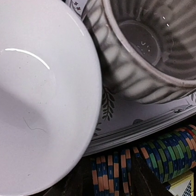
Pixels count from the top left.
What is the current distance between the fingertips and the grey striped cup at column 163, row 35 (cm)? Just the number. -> 12
